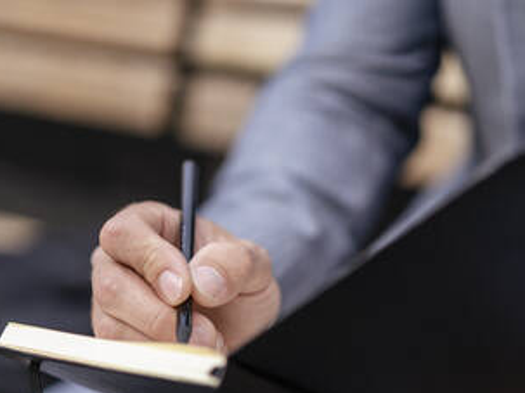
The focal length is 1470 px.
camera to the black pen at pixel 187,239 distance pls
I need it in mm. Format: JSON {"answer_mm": 787}
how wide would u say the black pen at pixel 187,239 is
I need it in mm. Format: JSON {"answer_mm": 8}
